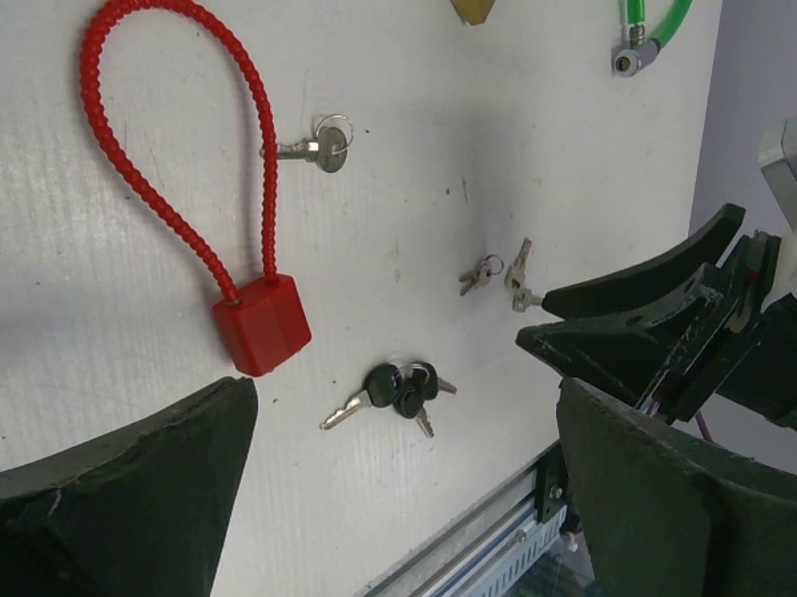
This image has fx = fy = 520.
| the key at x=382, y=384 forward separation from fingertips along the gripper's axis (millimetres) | 74 |
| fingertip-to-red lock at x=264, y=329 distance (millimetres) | 80 |
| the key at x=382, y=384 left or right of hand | left |
